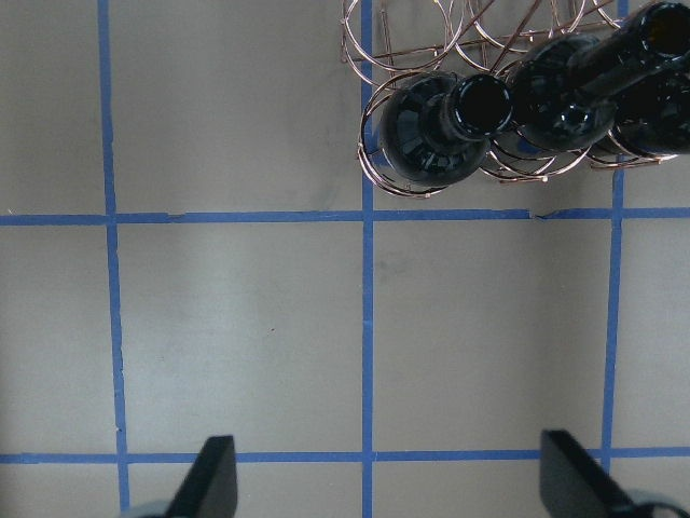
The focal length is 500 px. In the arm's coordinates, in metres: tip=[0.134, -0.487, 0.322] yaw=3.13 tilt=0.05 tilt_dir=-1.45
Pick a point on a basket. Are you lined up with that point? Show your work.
Basket: pixel (410, 44)
Going straight down, the gripper lands at: (363, 305)
Gap right in the picture ~ 0.047 m
Gap up in the picture ~ 0.244 m
Picture right, in the arm's axes = (cos(yaw), sin(yaw)) = (cos(3.13), sin(3.13)) = (-1.000, 0.012)
Picture up, in the arm's axes = (-sin(yaw), cos(yaw)) = (-0.012, -1.000)
Move = gap right * picture right + gap up * picture up = 0.047 * (-1.000, 0.012) + 0.244 * (-0.012, -1.000) = (-0.050, -0.243) m
Goal = tip + move = (0.134, -0.487) + (-0.050, -0.243) = (0.084, -0.730) m
Length of the move = sqrt((-0.050)**2 + (-0.243)**2) = 0.248 m
Lined up (within 0.02 m)? 0.248 >= 0.02, so no
